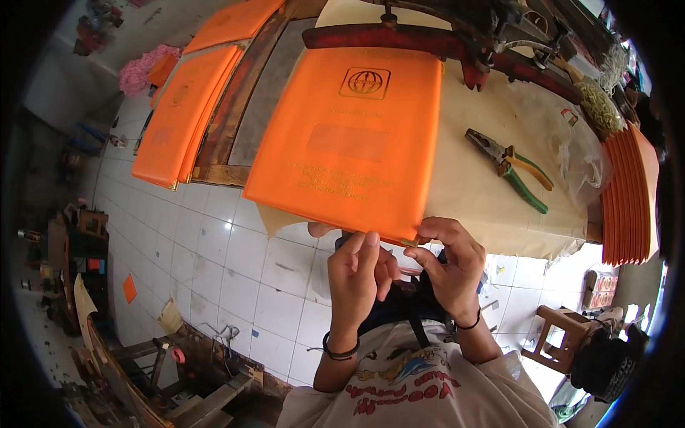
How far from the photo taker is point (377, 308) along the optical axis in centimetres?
48.9

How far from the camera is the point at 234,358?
109.3 cm

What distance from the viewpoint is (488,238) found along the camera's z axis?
26.2cm

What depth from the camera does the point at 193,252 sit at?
4.277 feet

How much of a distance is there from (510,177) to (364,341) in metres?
0.424

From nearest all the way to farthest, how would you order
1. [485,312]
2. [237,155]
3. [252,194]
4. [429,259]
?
[429,259] → [252,194] → [237,155] → [485,312]

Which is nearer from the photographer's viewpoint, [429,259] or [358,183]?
[429,259]

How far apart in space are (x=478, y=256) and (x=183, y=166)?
0.467m

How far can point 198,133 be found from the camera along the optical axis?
0.336 meters

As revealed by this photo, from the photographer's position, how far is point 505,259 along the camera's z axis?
943 mm

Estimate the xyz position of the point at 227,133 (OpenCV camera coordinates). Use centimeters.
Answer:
(-20.3, -14.2, 34.7)

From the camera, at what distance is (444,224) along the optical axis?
218mm

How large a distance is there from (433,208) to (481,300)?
1044mm

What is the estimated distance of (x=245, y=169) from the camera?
0.329m

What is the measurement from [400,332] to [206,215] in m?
1.394

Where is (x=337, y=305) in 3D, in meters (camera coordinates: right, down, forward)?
(-0.001, 0.110, 0.235)

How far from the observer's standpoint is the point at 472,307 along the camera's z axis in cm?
22.0

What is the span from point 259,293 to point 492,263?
4.358 feet

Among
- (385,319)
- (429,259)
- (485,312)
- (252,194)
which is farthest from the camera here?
(485,312)

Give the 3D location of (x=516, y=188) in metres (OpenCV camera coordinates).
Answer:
(0.252, -0.031, 0.231)

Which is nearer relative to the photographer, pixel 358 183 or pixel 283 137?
pixel 358 183

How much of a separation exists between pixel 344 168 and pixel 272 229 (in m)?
1.059
